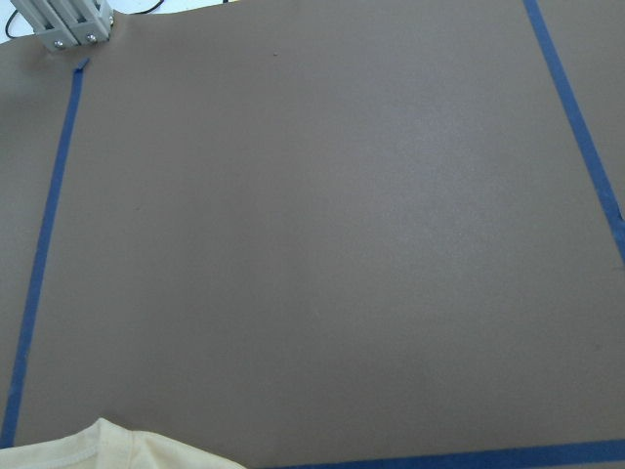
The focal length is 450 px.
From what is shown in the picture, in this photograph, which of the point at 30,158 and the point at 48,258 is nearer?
the point at 48,258

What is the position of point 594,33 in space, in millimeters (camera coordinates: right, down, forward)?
(217, -154, 347)

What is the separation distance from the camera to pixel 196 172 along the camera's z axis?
0.349 metres

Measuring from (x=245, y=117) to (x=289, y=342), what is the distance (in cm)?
18.6

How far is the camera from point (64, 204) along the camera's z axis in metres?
0.356

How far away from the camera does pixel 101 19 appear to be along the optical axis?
40.9 cm

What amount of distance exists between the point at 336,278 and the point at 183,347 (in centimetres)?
10.8

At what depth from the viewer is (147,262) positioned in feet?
1.056

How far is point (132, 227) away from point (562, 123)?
0.320m

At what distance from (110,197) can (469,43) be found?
309 millimetres

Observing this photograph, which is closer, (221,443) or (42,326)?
(221,443)

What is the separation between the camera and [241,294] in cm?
30.0

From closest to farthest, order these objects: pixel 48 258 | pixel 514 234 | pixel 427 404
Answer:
1. pixel 427 404
2. pixel 514 234
3. pixel 48 258

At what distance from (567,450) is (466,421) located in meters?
0.052

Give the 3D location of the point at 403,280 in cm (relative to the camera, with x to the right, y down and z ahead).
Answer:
(5.7, 3.0, 28.7)

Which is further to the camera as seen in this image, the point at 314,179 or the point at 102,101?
the point at 102,101

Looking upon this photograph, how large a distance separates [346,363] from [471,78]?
234 mm

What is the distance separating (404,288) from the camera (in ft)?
0.933

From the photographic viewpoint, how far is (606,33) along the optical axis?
1.132ft

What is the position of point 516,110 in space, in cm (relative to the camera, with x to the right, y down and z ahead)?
(14.7, -8.9, 32.8)

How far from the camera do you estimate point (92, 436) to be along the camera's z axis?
271 millimetres

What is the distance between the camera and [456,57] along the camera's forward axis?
0.358 meters

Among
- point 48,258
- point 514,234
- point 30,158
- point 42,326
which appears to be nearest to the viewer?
point 514,234
